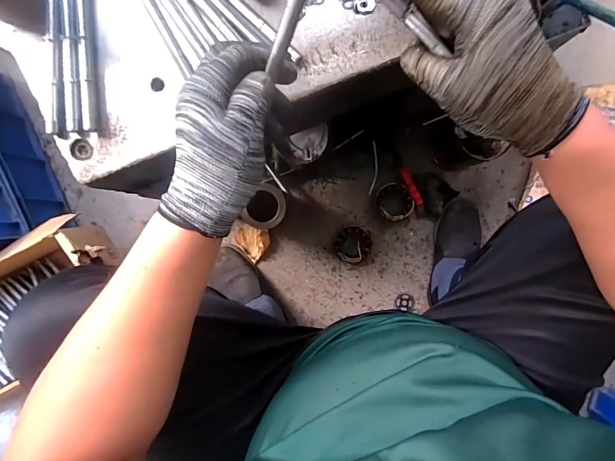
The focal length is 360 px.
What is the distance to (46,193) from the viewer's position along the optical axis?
82.3 centimetres

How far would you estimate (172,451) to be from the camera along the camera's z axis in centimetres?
43.1

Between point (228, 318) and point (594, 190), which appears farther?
point (228, 318)

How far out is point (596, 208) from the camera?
0.266m

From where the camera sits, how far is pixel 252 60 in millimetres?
288

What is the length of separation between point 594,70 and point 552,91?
0.845m

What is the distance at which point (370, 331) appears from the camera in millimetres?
410

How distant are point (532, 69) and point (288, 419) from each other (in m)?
0.372

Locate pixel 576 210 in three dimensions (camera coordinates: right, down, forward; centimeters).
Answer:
(23.3, -1.7, 28.4)

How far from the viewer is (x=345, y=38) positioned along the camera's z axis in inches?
15.28

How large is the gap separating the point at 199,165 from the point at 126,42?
21.1 centimetres

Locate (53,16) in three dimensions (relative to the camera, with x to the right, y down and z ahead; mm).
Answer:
(-236, -200, 386)

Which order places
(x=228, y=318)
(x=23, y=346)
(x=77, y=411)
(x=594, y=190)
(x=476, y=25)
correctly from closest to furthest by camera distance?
(x=476, y=25) < (x=594, y=190) < (x=77, y=411) < (x=23, y=346) < (x=228, y=318)

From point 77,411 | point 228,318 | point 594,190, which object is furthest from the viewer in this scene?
point 228,318

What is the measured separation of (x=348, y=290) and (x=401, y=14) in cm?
65.0

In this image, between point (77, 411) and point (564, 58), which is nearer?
point (77, 411)

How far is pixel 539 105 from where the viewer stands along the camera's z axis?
0.238m

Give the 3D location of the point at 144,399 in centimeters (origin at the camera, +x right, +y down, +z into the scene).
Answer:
(-14.0, 14.9, 32.5)

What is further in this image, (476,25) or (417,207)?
(417,207)

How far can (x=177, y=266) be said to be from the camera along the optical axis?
299 mm

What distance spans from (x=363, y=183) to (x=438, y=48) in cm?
56.5

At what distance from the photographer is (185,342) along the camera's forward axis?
0.346 meters

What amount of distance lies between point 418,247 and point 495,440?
1.985 ft
